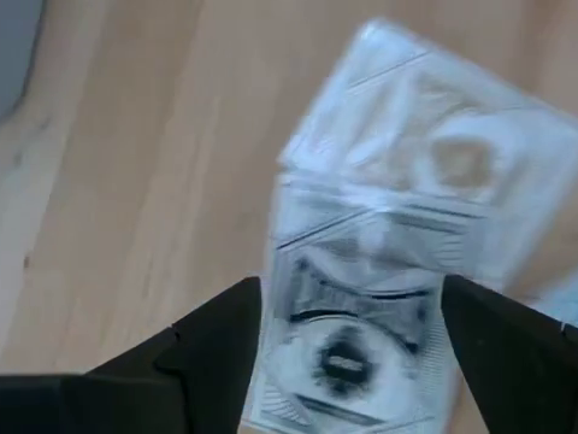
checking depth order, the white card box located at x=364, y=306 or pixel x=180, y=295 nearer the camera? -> The white card box located at x=364, y=306
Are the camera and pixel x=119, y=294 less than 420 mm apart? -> Yep
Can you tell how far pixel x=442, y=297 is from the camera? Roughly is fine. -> 105 mm
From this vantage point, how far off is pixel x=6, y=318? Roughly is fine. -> 181 mm
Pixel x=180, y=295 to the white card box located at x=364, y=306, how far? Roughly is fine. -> 84 mm
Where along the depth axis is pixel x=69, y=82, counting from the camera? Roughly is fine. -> 192 mm
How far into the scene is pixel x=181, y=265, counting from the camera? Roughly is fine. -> 169 mm
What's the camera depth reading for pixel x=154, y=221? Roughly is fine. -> 174 mm
